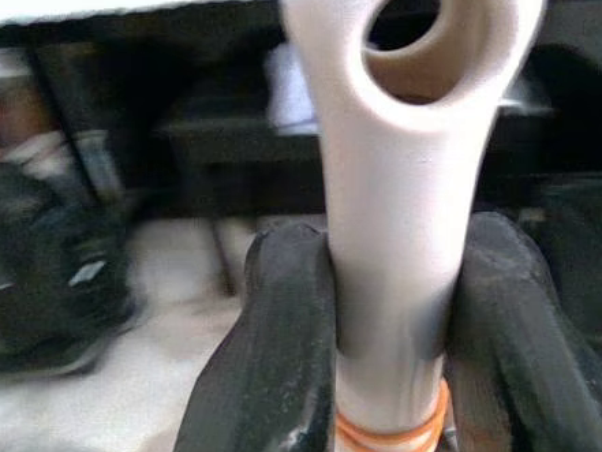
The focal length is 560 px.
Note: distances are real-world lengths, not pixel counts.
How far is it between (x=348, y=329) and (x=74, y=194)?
3.459ft

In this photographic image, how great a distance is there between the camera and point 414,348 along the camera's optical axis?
9.0cm

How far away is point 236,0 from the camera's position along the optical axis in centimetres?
96.9

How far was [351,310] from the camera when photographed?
0.09 m

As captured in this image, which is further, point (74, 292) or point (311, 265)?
point (74, 292)

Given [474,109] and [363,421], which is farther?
[363,421]

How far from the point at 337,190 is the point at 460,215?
17mm

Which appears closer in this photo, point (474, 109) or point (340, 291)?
point (474, 109)

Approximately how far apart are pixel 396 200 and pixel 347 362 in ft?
0.12

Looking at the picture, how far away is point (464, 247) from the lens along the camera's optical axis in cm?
8.7

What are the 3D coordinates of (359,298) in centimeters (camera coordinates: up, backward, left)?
(-1.1, -8.4, -0.9)

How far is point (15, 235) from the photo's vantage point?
1026 mm

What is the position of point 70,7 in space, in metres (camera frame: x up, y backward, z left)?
(0.398, -1.056, 0.418)

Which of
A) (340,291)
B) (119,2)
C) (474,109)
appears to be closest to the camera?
(474,109)

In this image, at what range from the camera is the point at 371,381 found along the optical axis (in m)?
0.10

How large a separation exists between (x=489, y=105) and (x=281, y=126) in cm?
95.6

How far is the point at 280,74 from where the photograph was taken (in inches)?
43.81

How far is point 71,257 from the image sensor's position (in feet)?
3.44

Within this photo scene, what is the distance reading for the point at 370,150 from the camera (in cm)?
6.8

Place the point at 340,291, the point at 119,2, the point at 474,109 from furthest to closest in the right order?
1. the point at 119,2
2. the point at 340,291
3. the point at 474,109

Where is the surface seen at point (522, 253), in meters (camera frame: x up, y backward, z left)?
(-0.004, -0.084, -0.034)
